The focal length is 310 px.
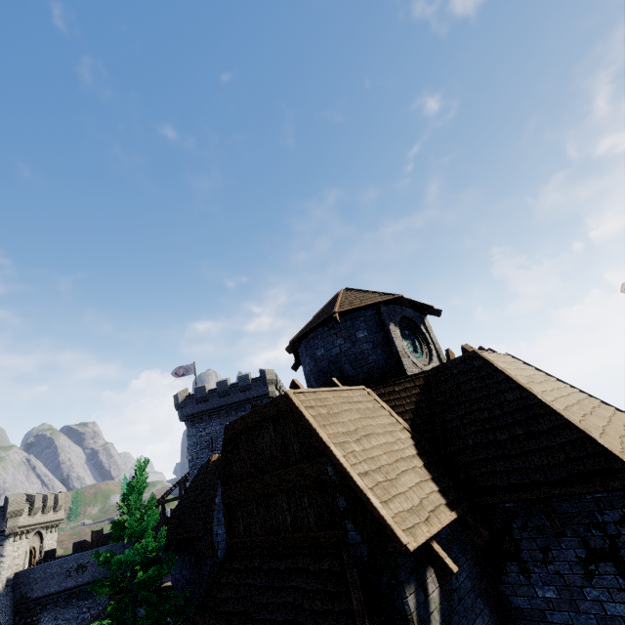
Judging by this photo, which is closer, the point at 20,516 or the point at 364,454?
the point at 364,454

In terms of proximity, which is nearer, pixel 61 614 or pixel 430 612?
pixel 430 612

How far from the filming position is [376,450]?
268 inches

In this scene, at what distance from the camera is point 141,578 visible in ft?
43.5

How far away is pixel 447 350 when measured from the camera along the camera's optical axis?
31.8 feet

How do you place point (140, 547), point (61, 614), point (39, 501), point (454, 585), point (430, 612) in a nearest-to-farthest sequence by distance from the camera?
1. point (430, 612)
2. point (454, 585)
3. point (140, 547)
4. point (61, 614)
5. point (39, 501)

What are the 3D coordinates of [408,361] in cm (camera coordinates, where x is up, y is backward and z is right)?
(-163, -1034, 318)

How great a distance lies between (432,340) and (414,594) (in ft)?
29.3

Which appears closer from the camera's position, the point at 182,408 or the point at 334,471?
the point at 334,471

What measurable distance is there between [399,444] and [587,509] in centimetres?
342

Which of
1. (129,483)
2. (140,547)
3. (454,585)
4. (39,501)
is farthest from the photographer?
(39,501)

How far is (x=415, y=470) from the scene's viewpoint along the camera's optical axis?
6816mm

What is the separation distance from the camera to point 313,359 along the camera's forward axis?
11.6 m

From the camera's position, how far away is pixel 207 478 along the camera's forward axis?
17625mm

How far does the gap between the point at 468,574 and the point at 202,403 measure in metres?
33.5

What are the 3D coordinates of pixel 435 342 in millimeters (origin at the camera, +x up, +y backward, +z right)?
(-1197, -12555, 4924)

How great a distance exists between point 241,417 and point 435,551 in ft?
17.6

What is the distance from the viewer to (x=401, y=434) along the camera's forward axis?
26.0ft

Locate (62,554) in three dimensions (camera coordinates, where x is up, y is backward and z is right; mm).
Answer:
(-27385, -35406, -28380)

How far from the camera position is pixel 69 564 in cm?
3092

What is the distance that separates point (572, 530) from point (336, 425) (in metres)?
4.67

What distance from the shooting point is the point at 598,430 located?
620 cm

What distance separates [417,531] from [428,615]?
1112 mm
